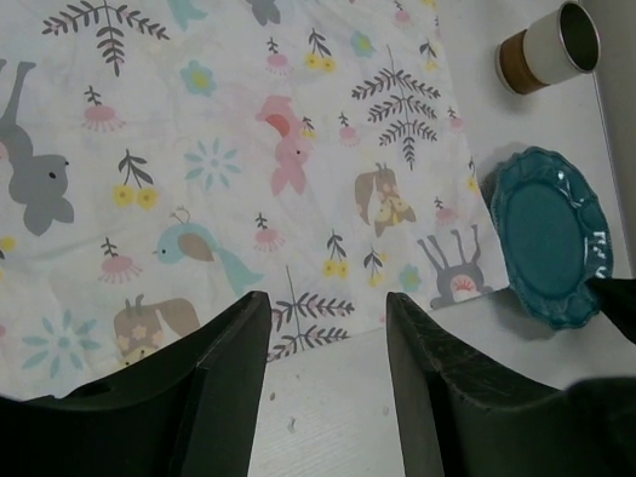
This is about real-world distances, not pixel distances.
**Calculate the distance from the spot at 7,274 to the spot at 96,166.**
Roughly 80 mm

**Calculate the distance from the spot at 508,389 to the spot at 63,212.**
Roughly 287 mm

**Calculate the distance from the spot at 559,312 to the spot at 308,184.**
Roughly 316 mm

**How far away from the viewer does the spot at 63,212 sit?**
Roughly 290 mm

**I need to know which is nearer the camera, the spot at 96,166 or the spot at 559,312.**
The spot at 96,166

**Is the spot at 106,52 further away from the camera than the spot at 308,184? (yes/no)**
No

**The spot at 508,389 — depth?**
Roughly 70 mm

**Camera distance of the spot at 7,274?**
Roughly 273 mm

